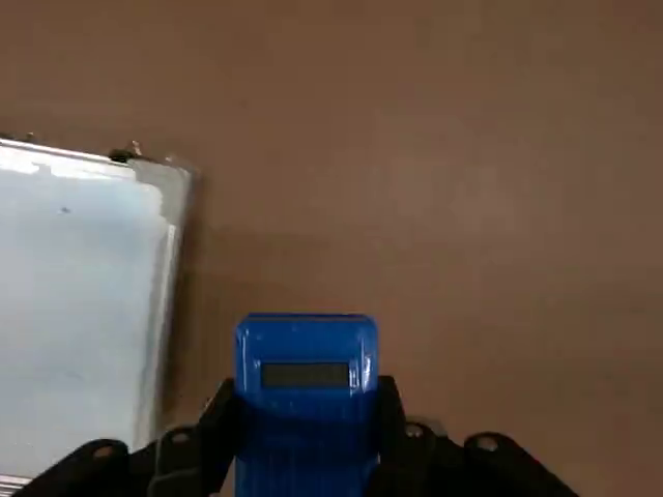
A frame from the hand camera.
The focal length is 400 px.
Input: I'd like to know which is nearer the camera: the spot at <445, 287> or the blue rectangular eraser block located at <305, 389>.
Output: the blue rectangular eraser block located at <305, 389>
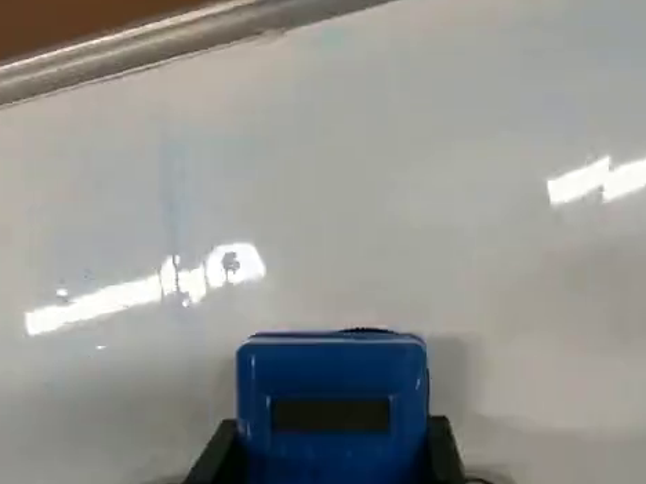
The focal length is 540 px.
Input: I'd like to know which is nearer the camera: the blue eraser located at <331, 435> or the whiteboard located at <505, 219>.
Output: the blue eraser
